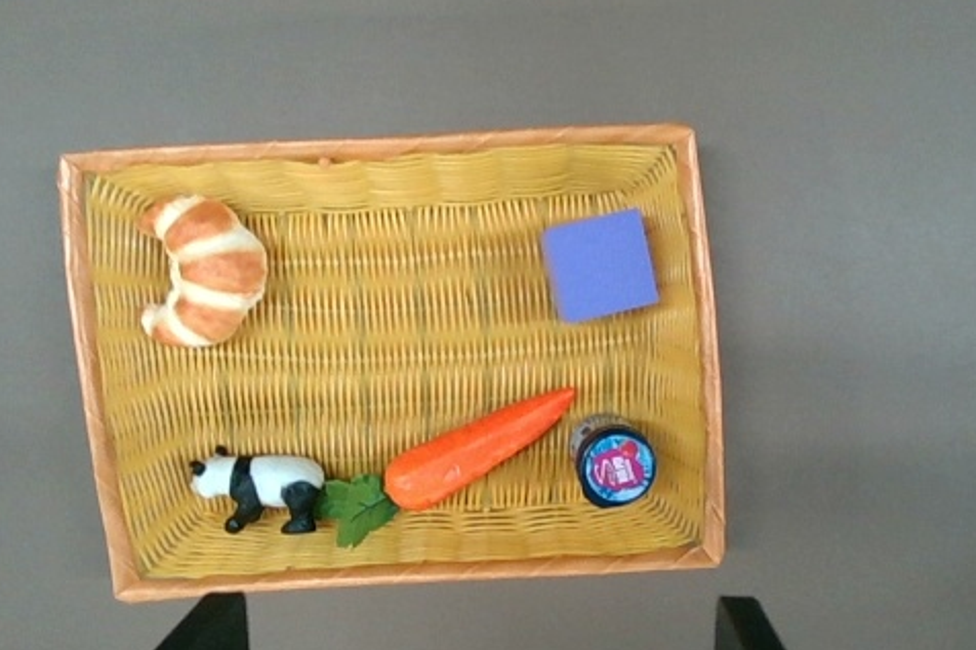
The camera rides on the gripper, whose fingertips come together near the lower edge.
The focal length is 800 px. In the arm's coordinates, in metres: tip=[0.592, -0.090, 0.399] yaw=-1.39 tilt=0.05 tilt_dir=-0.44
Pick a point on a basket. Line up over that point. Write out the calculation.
Basket: pixel (404, 322)
Spot straight below the gripper: (500, 410)
Error right in the picture ≈ -0.066 m
Error up in the picture ≈ 0.060 m
Picture right, in the arm's axes = (cos(yaw), sin(yaw)) = (cos(-1.39), sin(-1.39)) = (0.180, -0.984)
Picture up, in the arm's axes = (-sin(yaw), cos(yaw)) = (0.984, 0.180)
Move = error right × picture right + error up × picture up = -0.066 × (0.180, -0.984) + 0.060 × (0.984, 0.180) = (0.047, 0.076) m
New position = tip + move = (0.592, -0.090) + (0.047, 0.076) = (0.639, -0.014) m
Distance to move = √(0.047² + 0.076²) = 0.089 m
Lined up to begin with (within 0.02 m)? 0.089 ≥ 0.02, so no
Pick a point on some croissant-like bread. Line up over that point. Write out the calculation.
Croissant-like bread: pixel (218, 257)
Spot straight below the gripper: (500, 410)
Error right in the picture ≈ -0.176 m
Error up in the picture ≈ 0.104 m
Picture right, in the arm's axes = (cos(yaw), sin(yaw)) = (cos(-1.39), sin(-1.39)) = (0.180, -0.984)
Picture up, in the arm's axes = (-sin(yaw), cos(yaw)) = (0.984, 0.180)
Move = error right × picture right + error up × picture up = -0.176 × (0.180, -0.984) + 0.104 × (0.984, 0.180) = (0.071, 0.192) m
New position = tip + move = (0.592, -0.090) + (0.071, 0.192) = (0.663, 0.102) m
Distance to move = √(0.071² + 0.192²) = 0.205 m
Lined up to begin with (within 0.02 m)? 0.205 ≥ 0.02, so no
